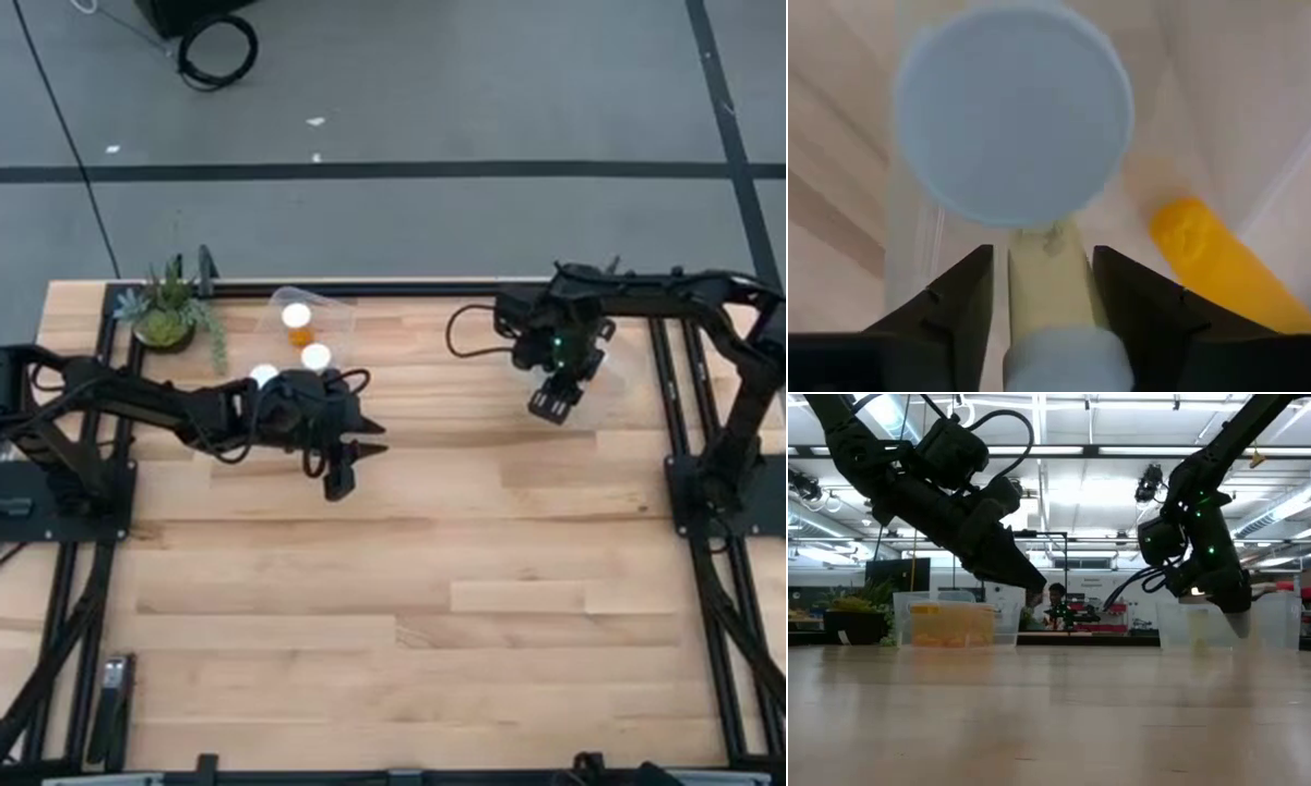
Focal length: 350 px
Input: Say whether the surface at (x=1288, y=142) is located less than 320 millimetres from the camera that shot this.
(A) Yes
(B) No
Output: (A)
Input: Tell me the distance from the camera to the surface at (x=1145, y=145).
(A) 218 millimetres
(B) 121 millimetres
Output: (B)
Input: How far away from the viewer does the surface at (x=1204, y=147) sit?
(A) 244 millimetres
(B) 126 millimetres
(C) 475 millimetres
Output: (B)
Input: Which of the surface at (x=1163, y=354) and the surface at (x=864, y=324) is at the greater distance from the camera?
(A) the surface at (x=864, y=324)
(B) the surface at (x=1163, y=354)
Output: (A)
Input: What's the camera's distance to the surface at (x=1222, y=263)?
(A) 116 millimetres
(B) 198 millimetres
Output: (A)
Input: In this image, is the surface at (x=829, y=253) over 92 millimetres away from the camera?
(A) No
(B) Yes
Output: (B)
